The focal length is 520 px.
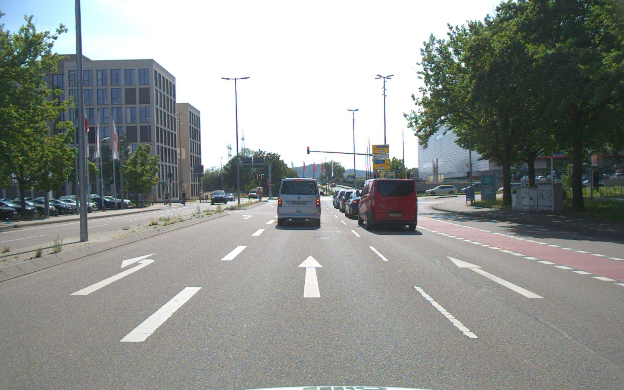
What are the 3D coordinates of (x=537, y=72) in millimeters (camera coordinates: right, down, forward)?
(9858, -5103, 23515)

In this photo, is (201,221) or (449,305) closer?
(449,305)

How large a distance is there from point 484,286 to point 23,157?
30694mm

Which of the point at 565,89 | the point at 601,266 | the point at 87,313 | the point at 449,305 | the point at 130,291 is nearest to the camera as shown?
the point at 87,313

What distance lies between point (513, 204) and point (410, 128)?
11197 mm

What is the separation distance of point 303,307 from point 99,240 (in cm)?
839

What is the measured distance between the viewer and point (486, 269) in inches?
404

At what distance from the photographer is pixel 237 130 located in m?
43.5

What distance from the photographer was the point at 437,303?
719cm

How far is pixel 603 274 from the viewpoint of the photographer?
9.71 meters

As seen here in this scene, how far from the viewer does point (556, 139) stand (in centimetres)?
2778

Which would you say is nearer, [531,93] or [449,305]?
[449,305]

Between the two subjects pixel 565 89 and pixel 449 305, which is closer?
pixel 449 305

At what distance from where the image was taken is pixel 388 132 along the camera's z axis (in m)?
61.9

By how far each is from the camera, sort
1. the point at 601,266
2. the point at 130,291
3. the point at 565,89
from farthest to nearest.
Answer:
the point at 565,89, the point at 601,266, the point at 130,291

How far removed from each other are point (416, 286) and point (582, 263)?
481 centimetres

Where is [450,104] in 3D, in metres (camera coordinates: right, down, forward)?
(10.02, -6.27, 39.46)

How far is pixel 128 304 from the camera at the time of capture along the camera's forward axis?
6839mm

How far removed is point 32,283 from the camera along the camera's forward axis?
8283 mm

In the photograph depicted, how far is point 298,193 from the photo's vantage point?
2167cm

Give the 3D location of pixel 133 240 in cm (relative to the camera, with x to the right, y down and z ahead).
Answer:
(-513, 131, 1470)

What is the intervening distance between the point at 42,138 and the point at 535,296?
31.7 m

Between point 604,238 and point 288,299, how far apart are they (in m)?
13.5
